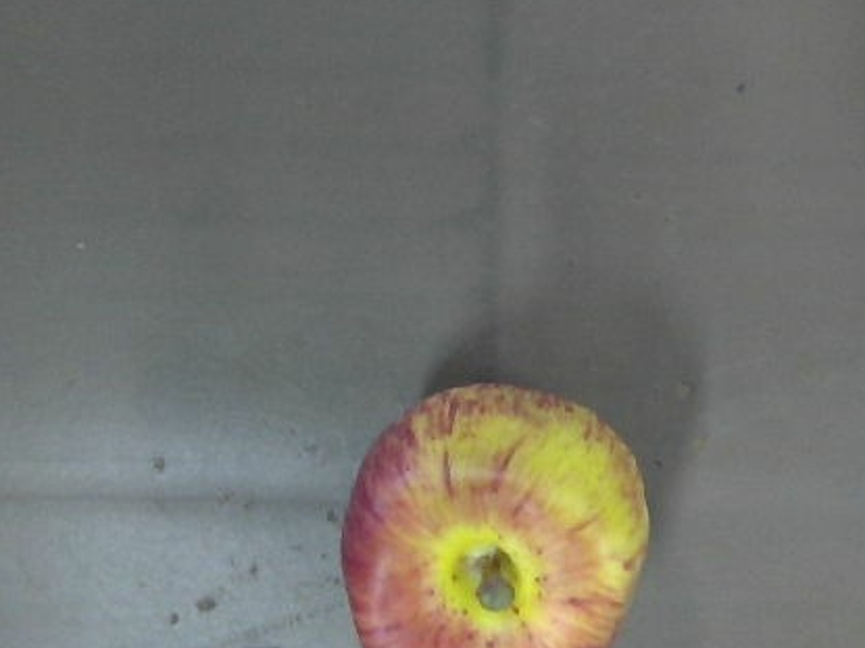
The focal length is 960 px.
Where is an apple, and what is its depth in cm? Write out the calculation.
Location: (495, 517)
Edge pixels: (351, 503), (629, 596)
Apparent span = √((629 - 351)² + (596 - 503)²) = 293 px
True span ≈ 5.9 cm
Depth = focal length · true span / apparent span = 960 · 5.9 / 293 = 19.3 cm
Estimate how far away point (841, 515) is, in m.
0.251
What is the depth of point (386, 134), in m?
0.240
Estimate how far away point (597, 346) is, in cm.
24.6
